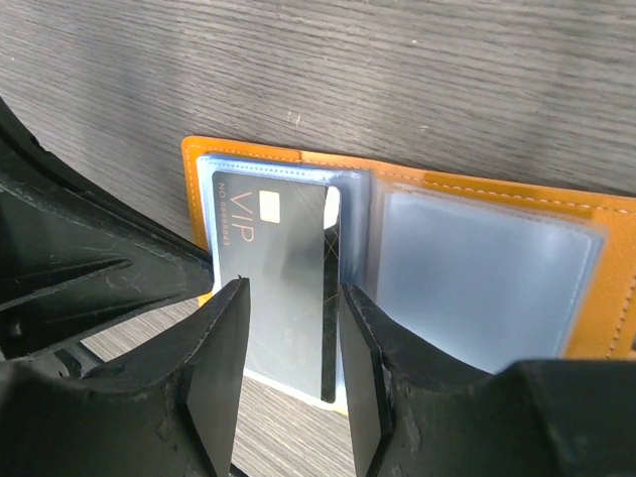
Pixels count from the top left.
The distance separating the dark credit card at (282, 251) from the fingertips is 1.6 cm.
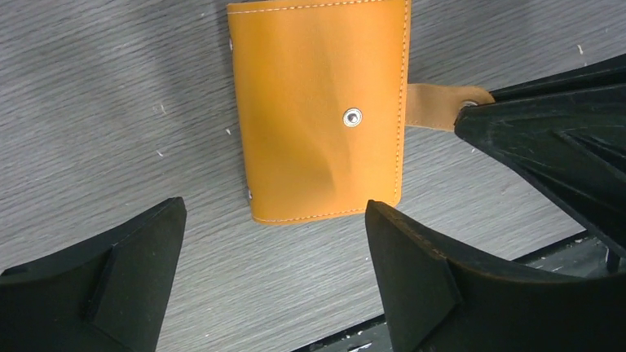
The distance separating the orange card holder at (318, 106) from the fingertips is 4.8 cm.
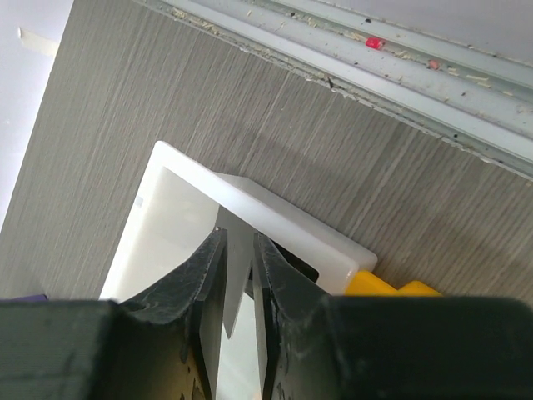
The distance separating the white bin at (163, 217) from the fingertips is 6.8 cm.
